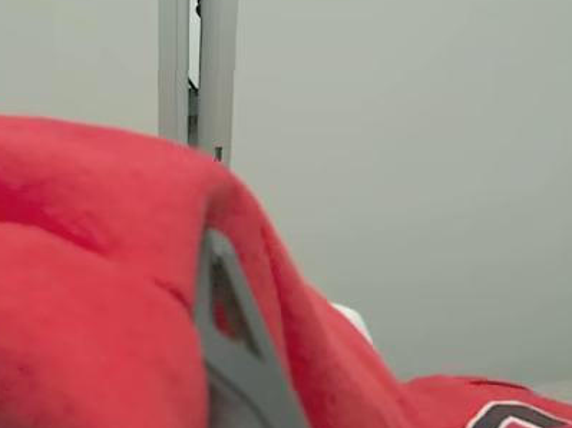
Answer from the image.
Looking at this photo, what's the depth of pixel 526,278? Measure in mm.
About 904mm.
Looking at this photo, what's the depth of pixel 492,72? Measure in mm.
About 806mm.
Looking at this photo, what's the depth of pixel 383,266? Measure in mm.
About 841mm.
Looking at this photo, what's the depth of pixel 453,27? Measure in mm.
About 776mm.
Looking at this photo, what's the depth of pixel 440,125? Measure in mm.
About 807mm.
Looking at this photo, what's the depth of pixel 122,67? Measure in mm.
About 680mm.
